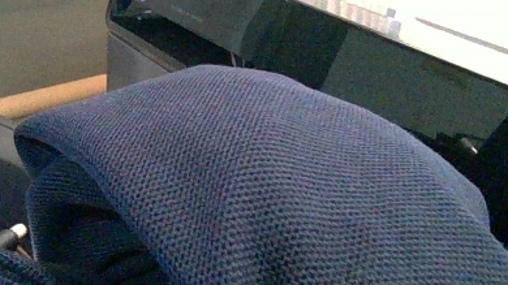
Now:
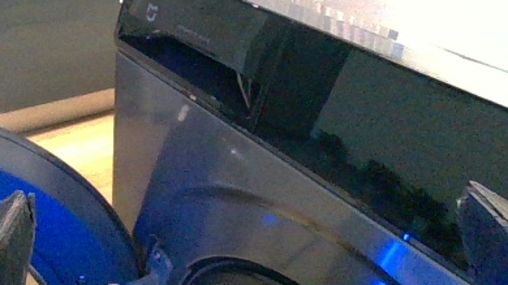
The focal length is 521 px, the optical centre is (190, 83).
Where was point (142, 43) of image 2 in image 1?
[134, 24]
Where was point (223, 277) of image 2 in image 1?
hidden
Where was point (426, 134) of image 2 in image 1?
[424, 113]
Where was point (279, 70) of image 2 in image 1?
[274, 50]
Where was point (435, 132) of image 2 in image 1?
[433, 110]
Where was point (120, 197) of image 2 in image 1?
hidden
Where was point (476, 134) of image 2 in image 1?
[475, 113]
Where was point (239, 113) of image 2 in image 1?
hidden
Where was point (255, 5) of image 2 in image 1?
out of view
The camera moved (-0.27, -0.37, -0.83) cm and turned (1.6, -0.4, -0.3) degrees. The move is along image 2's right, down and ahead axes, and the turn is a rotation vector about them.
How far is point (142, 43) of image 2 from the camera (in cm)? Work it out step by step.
Same point in image 1: (134, 24)
Lens distortion: small
With the camera's turn undone = (134, 24) rotated by (-1.6, 0.4, 0.3) degrees = (138, 38)
Parallax in y = 38 - 43 = -5 px, too small to triangulate
Depth: about 48.6 cm
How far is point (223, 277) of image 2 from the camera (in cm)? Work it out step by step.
Same point in image 1: hidden, so can't triangulate
Depth: about 46.9 cm
